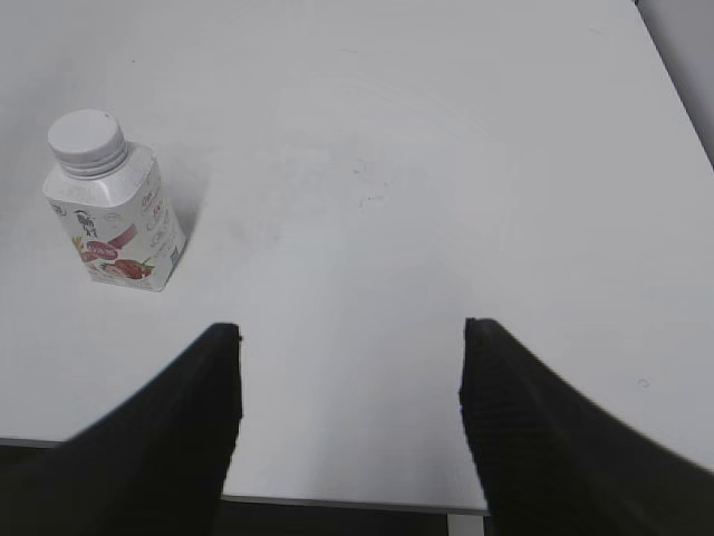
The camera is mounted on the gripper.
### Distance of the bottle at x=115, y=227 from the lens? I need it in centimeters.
around 32.5 cm

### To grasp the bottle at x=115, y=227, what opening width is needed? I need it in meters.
around 0.064 m

